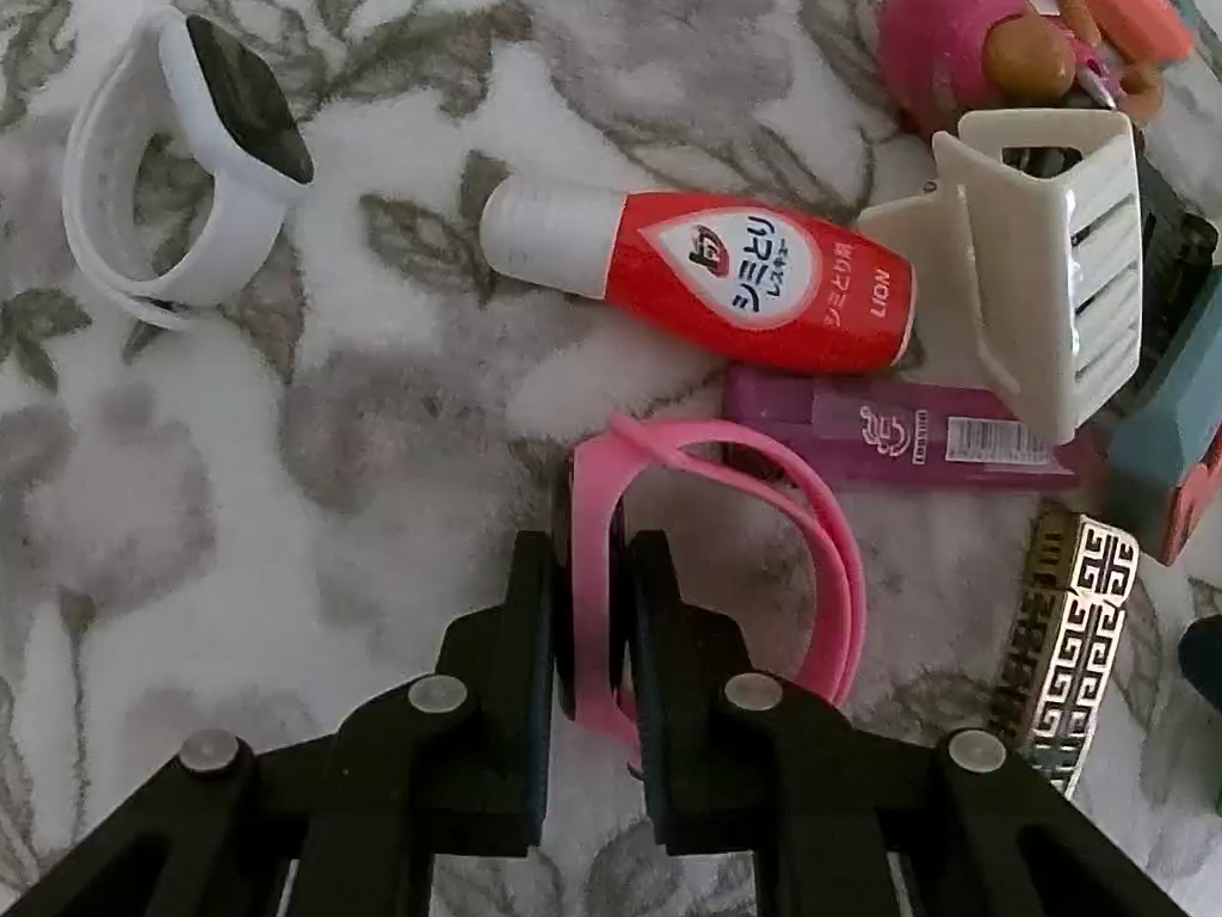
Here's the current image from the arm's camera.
Horizontal centring check: should the white smartwatch move left or right, with the camera held still? Answer: right
Seen from the wrist camera, is moving the red bottle toward the white smartwatch a move to the right or to the left? Answer: left
What horizontal direction, left or right, takes the pink watch to the white smartwatch in this picture? Answer: left
In the image, should the red bottle move up or down to reach the pink watch? Answer: down
For the white smartwatch to reach the pink watch, which vertical direction in the image does it need to move? Answer: down
Is the width of the red bottle greater than 11 millimetres? (yes/no) Answer: yes
